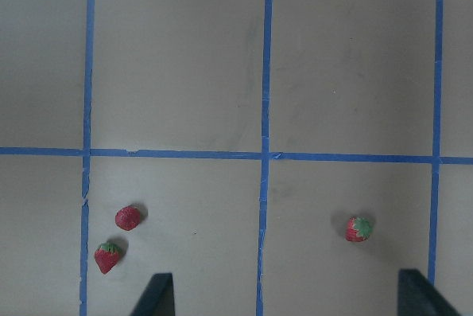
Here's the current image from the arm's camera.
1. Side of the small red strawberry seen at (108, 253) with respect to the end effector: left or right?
left
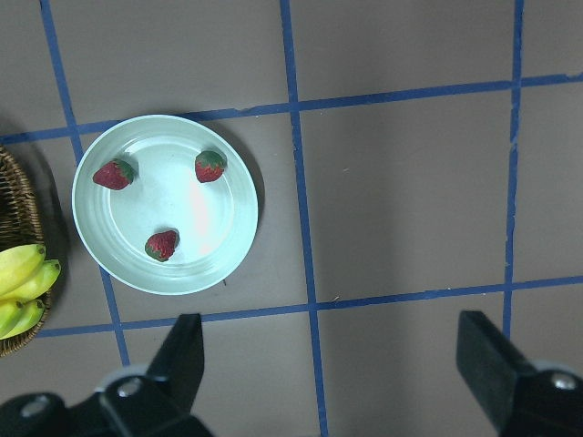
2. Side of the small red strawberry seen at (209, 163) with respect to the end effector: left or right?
left
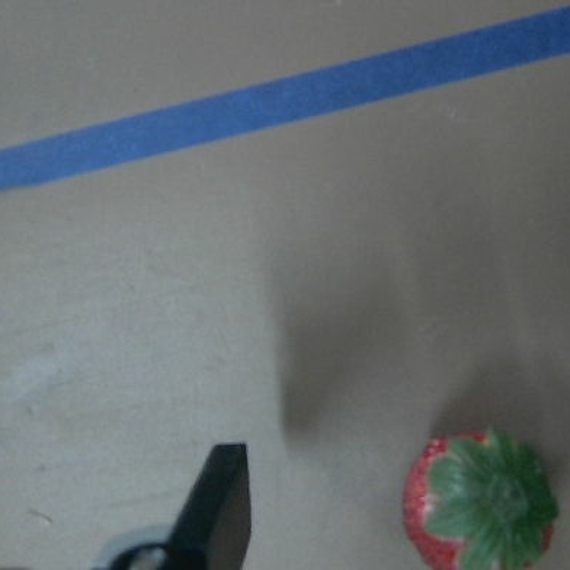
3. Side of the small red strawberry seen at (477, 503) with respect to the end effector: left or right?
right
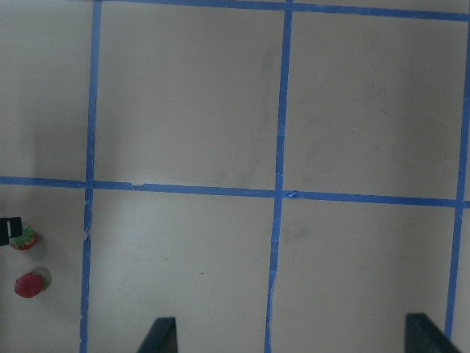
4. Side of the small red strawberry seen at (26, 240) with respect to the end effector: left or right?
left
